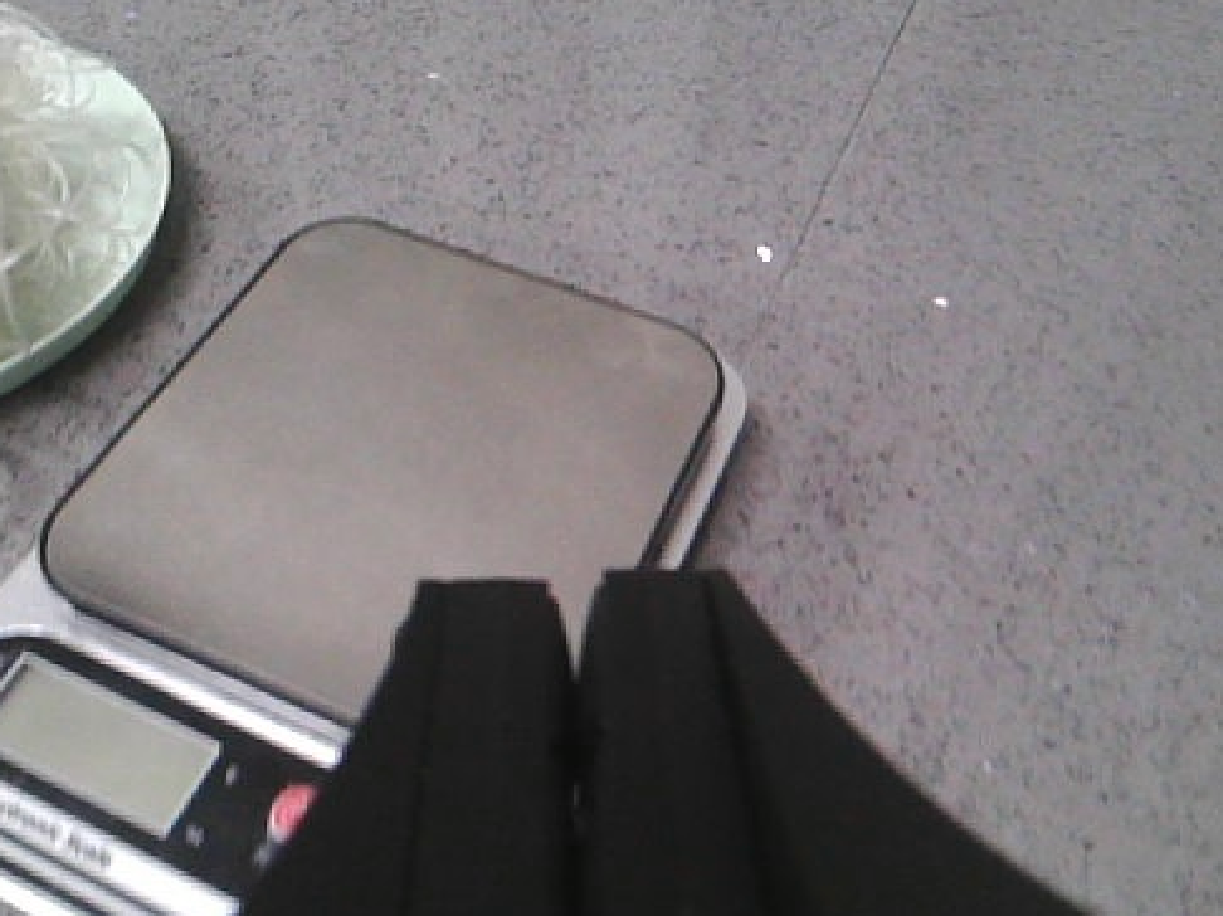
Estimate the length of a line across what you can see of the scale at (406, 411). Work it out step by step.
Physical size ≈ 19.8 cm
Edge pixels: (37, 915), (579, 292)
Apparent size = √((579 - 37)² + (915 - 292)²) = 826 px
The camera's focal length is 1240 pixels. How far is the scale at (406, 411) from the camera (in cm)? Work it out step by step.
Distance from the camera = focal length × physical size / apparent size = 1240 × 19.8 / 826 = 29.7 cm
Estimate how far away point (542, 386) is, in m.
0.33
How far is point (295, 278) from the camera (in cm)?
35.5
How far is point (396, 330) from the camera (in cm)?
34.3
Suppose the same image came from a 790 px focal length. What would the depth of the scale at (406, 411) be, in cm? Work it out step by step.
Distance from the camera = focal length × physical size / apparent size = 790 × 19.8 / 826 = 18.9 cm
